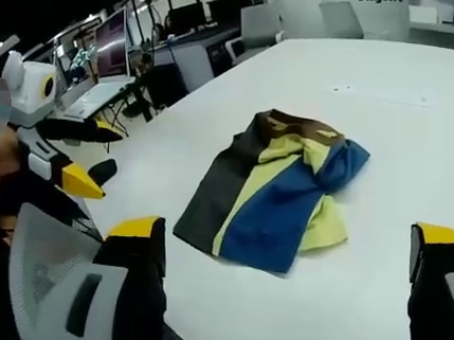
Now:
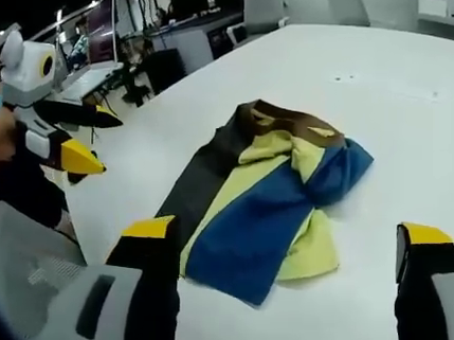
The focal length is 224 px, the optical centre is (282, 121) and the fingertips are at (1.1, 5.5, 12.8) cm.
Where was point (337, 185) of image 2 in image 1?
[341, 175]
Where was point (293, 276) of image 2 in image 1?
[312, 246]
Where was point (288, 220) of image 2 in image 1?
[304, 204]
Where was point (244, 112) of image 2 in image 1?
[262, 120]
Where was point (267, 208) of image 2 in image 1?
[286, 196]
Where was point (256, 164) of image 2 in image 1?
[273, 162]
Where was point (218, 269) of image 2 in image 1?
[247, 248]
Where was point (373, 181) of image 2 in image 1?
[371, 172]
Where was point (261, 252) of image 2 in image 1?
[284, 231]
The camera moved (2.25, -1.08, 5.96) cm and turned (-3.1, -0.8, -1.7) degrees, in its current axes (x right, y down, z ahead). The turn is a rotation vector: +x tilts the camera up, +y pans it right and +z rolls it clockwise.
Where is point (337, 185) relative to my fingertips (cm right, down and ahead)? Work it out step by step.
Match in image 1: (341, 175)
Lens distortion: small
With the camera's turn undone = (341, 175) rotated by (3.1, 0.8, 1.7) degrees = (342, 164)
Shift in y = 164 - 185 = -21 px
Pixels from centre = 164 - 121 = 43 px
Depth = (focal length × move down - pixels from centre × move ahead) / shift = (224 × (-1.08) - 43 × 5.96) / (-21) = (-241.92 - 256.28) / (-21) = -498.2 / (-21) = 23.7 cm
Right of the camera ≈ 6.2 cm
Down from the camera ≈ 7.1 cm
From the fingertips = (right, down, depth) - fingertips = (6.2, 7.1, 23.7) - (1.1, 5.5, 12.8) = (5.1, 1.6, 10.9) cm
Would closing now pinch that exact spot? no
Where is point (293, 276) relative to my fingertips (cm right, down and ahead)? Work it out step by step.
Match in image 1: (312, 246)
Lens distortion: too large to triangulate
Estimated depth ≈ 16.9 cm
Right of the camera ≈ 1.1 cm
Down from the camera ≈ 14.2 cm
From the fingertips = (right, down, depth) - fingertips = (1.1, 14.2, 16.9) - (1.1, 5.5, 12.8) = (0.0, 8.7, 4.1) cm
Would closing now pinch that exact spot? no
